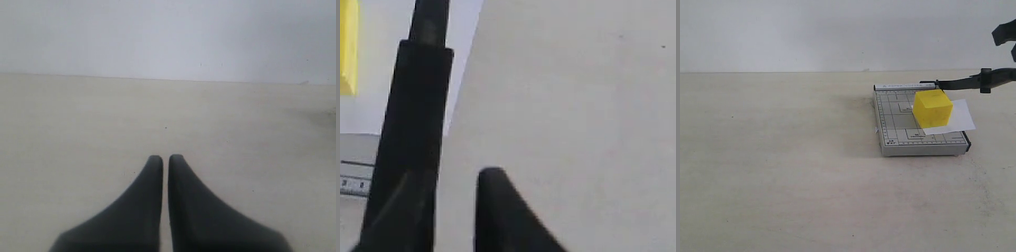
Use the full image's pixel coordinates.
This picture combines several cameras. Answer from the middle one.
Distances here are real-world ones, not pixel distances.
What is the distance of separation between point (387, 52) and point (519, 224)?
0.840 feet

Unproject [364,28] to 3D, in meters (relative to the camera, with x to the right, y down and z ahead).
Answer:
(-0.089, -0.060, 0.332)

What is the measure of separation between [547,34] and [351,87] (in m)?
0.152

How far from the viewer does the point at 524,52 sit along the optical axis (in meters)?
0.387

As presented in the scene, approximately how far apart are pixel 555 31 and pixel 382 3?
0.127 m

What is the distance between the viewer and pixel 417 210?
0.097 metres

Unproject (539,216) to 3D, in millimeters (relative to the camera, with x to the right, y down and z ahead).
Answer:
(20, 58, 370)

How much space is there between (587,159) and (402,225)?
0.298 metres

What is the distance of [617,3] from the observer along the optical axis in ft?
1.328

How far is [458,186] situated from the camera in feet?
1.194

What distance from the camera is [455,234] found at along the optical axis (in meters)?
0.359

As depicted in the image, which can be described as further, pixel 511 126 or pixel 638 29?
pixel 638 29

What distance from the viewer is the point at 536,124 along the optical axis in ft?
1.245

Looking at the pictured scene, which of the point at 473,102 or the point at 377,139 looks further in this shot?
the point at 473,102

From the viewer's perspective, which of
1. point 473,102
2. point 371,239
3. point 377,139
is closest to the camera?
point 371,239

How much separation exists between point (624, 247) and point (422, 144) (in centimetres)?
25.3

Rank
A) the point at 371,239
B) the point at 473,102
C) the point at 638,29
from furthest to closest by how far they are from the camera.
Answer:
the point at 638,29
the point at 473,102
the point at 371,239

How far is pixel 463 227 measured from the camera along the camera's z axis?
1.184 feet

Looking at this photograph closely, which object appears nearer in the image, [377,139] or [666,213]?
[377,139]

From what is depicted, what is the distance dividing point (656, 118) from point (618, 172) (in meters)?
0.048

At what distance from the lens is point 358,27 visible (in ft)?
1.086

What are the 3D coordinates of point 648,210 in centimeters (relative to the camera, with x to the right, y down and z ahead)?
(9.1, 5.4, 38.2)

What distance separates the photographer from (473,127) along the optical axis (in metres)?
0.372
